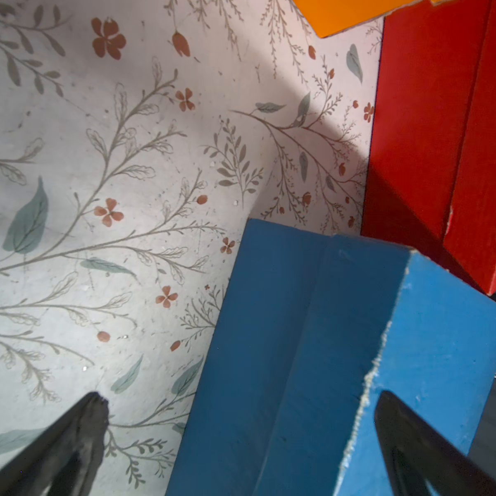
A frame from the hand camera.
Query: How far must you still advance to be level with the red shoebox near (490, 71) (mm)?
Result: 168 mm
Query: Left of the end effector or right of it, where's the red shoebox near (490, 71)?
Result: Right
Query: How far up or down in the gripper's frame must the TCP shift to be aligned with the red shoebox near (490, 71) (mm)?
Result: Up: 104 mm
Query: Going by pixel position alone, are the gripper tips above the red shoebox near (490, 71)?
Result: No
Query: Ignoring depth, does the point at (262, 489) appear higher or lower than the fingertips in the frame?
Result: Lower
